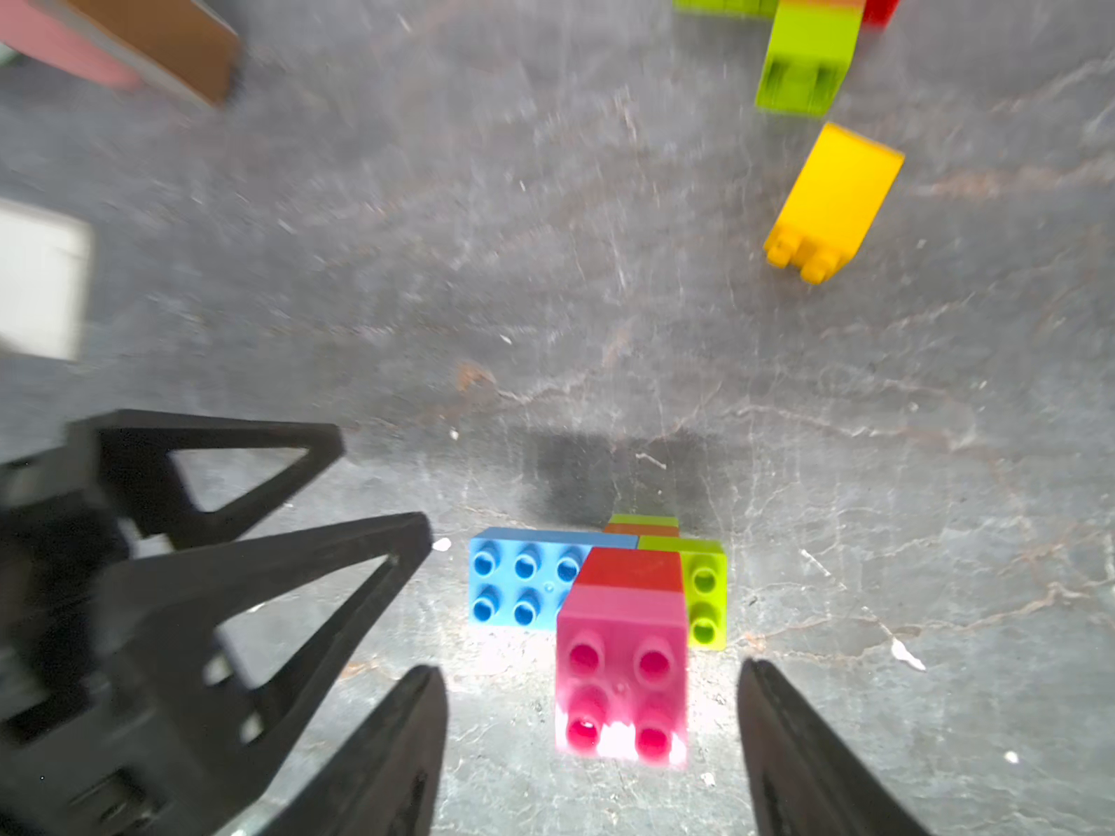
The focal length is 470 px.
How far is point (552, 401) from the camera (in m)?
0.233
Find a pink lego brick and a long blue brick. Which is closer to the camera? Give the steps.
Pink lego brick: at (621, 675), depth ≈ 10.9 cm
Long blue brick: at (523, 564), depth ≈ 17.5 cm
Compare the depths: 10.9 < 17.5
Answer: pink lego brick
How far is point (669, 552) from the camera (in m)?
0.163
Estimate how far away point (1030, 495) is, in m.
0.197
